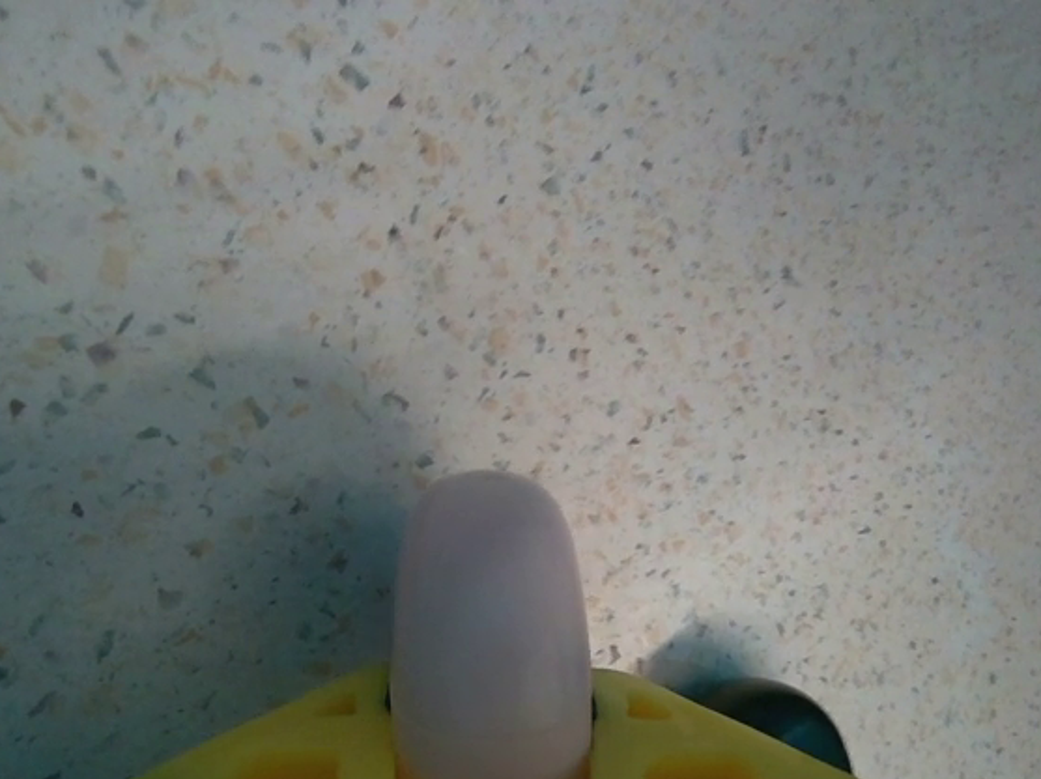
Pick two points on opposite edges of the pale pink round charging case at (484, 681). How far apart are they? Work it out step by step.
Actual size ≈ 2.0 cm
Edge pixels: (389, 681), (591, 681)
Apparent size = 591 − 389 = 202 px
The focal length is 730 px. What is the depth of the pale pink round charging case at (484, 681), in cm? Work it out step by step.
Depth = focal length × actual size ÷ apparent size = 730 × 2.0 ÷ 202 = 7.2 cm
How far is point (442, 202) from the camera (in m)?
0.122
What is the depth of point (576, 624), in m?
0.073
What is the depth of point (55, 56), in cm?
9.2
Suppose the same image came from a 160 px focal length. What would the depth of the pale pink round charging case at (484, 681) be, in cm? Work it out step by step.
Depth = focal length × actual size ÷ apparent size = 160 × 2.0 ÷ 202 = 1.6 cm
